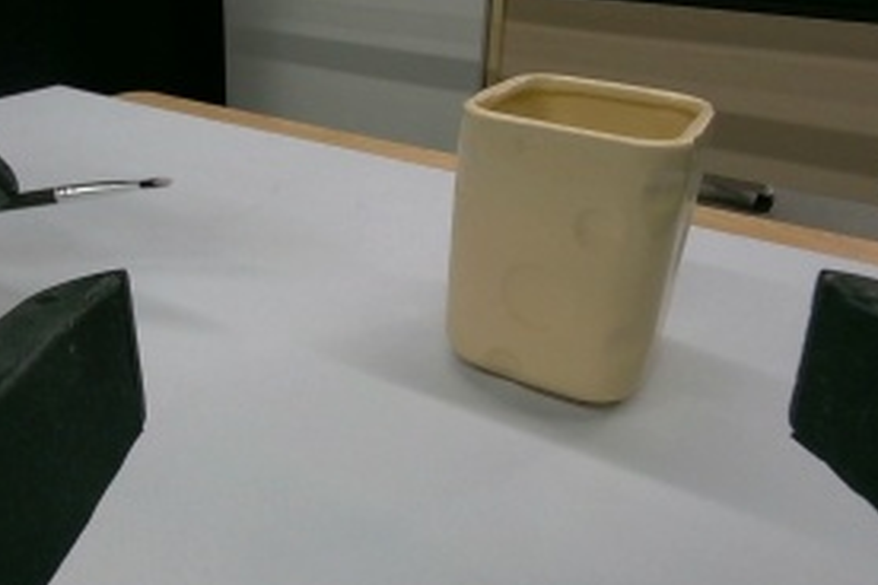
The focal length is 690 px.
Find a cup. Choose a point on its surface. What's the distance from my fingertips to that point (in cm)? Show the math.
Where the fingertips would meet: at (457, 291), depth ≈ 11.2 cm
Cup: at (580, 147), depth ≈ 22.3 cm
Ahead = object depth − fingertip depth = 22.3 − 11.2 = 11.1 cm
Right of the fingertips ≈ 4.8 cm
Down from the fingertips ≈ -4.0 cm
Distance = √(ahead² + right² + down²) = √(11.1² + 4.8² + (-4.0)²) = 12.7 cm
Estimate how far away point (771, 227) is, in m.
0.49
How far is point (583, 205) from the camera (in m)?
0.23
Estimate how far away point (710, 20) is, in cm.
129.4
